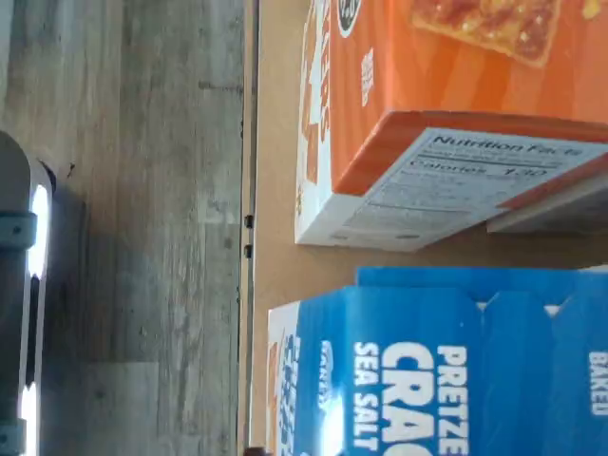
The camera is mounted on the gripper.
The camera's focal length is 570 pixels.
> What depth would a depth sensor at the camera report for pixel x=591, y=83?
~0.134 metres
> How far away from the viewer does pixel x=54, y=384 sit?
~0.949 metres
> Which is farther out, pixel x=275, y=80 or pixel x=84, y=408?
pixel x=84, y=408
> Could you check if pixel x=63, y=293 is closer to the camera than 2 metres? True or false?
true
